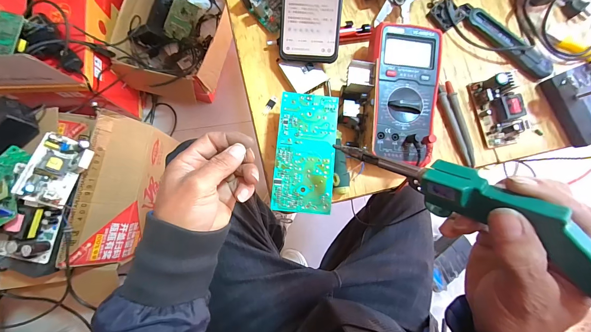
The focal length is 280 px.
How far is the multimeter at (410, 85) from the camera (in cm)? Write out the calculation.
Edge pixels: (409, 25), (396, 160)
Physical size ≈ 18.2 cm
Apparent size = √((409 - 396)² + (160 - 25)²) = 136 px
Depth = focal length × physical size / apparent size = 280 × 18.2 / 136 = 37.5 cm
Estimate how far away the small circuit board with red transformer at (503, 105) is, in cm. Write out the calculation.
Edge pixels: (490, 77), (512, 144)
Physical size ≈ 10.0 cm
Apparent size = √((512 - 490)² + (144 - 77)²) = 71 px
Depth = focal length × physical size / apparent size = 280 × 10.0 / 71 = 39.4 cm
